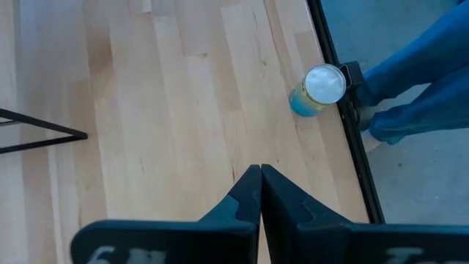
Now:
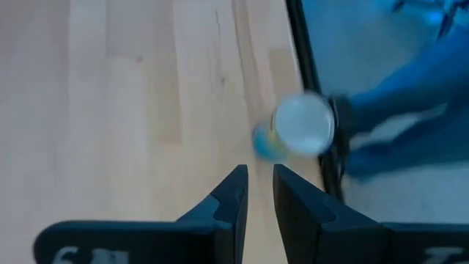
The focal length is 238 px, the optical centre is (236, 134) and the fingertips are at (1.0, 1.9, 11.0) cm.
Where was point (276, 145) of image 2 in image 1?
[307, 103]
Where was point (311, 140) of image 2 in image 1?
[331, 95]
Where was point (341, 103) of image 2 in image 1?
[352, 68]
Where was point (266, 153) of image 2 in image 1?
[300, 112]
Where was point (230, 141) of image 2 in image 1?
[274, 106]
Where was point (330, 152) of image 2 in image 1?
[348, 106]
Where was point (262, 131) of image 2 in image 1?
[296, 94]
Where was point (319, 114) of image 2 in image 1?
[335, 77]
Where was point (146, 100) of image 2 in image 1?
[214, 84]
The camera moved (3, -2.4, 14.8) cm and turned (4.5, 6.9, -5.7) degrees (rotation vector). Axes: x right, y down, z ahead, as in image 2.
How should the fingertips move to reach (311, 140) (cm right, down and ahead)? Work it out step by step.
Match in image 1: (331, 95)
Lens distortion: small, but the parallax is too slight for a reliable depth
Depth: about 24.4 cm
Right of the camera = (x - centre x) * depth / focal length = (311 - 236) * 24.4 / 238 = 7.7 cm
Down from the camera = (y - centre y) * depth / focal length = (140 - 134) * 24.4 / 238 = 0.6 cm
Offset = (right, down, depth) - fingertips = (7.7, 0.6, 24.4) - (1.0, 1.9, 11.0) = (6.7, -1.3, 13.4) cm
Would closing now pinch that exact spot? no
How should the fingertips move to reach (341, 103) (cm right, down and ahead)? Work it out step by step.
Match in image 1: (352, 68)
Lens distortion: small, but the parallax is too slight for a reliable depth
Depth: about 31.2 cm
Right of the camera = (x - centre x) * depth / focal length = (341 - 236) * 31.2 / 238 = 13.8 cm
Down from the camera = (y - centre y) * depth / focal length = (103 - 134) * 31.2 / 238 = -4.1 cm
Offset = (right, down, depth) - fingertips = (13.8, -4.1, 31.2) - (1.0, 1.9, 11.0) = (12.8, -6.0, 20.2) cm
Would closing now pinch that exact spot? no
